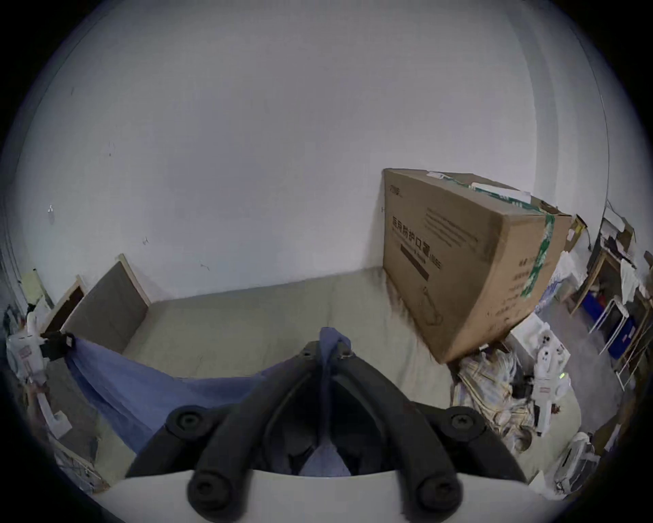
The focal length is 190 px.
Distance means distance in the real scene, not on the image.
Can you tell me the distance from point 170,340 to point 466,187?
130.3cm

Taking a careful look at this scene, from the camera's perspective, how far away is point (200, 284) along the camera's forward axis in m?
0.922

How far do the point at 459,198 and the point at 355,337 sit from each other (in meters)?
0.545

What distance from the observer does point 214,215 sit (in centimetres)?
75.2

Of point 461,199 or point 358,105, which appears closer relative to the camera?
point 461,199

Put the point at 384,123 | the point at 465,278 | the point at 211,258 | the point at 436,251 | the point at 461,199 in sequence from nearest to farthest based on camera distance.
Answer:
the point at 461,199 → the point at 465,278 → the point at 436,251 → the point at 384,123 → the point at 211,258

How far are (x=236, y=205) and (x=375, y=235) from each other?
2.145ft

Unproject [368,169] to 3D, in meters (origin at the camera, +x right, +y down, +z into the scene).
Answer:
(0.176, -0.388, 0.741)

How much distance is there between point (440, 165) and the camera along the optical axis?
0.741m

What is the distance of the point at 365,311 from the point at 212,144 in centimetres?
92.3

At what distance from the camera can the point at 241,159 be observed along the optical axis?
652mm

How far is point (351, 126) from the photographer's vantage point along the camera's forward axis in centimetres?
63.3

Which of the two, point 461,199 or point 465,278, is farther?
point 465,278

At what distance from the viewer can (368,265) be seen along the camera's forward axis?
992 millimetres

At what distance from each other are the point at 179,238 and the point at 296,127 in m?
0.745

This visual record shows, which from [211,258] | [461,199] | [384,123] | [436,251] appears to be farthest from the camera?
[211,258]

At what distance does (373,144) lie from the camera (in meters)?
0.684

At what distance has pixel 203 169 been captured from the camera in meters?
0.640

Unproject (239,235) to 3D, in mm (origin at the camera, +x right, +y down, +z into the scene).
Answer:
(-398, -119, 819)

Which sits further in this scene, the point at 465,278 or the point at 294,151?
the point at 294,151

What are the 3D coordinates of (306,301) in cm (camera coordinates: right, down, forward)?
(-8.8, 17.5, 83.8)

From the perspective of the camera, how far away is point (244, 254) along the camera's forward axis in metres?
0.870

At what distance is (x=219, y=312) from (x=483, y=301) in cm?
100.7
